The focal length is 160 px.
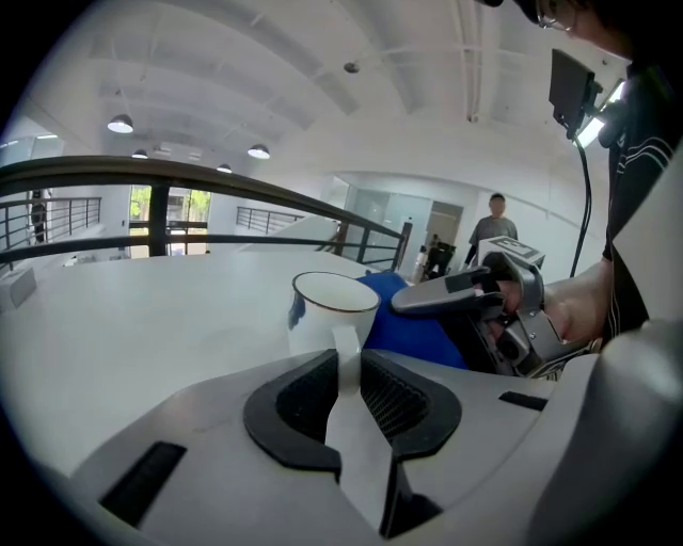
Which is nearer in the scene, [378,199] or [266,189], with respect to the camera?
[266,189]

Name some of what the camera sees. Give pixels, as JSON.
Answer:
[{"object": "person", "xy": [496, 224]}]

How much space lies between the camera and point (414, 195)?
4.495 m

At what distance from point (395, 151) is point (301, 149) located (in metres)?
2.874

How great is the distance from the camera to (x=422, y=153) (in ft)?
8.252

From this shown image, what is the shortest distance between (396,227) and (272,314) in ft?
17.486

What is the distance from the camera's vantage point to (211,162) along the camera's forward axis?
14.056 feet

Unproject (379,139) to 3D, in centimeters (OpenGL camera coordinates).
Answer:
(74.9, 292.0, -287.7)

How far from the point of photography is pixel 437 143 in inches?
91.50

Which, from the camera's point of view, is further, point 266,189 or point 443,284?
point 266,189

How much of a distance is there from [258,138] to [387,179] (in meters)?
4.493

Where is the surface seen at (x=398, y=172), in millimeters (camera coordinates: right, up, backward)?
(1080, 2035, -2853)

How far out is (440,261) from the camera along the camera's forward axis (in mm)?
3621

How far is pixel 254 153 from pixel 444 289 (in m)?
4.882

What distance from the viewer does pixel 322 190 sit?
422.1 cm

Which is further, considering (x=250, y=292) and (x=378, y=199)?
(x=378, y=199)

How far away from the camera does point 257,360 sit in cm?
15.9

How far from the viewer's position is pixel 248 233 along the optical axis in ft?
20.944
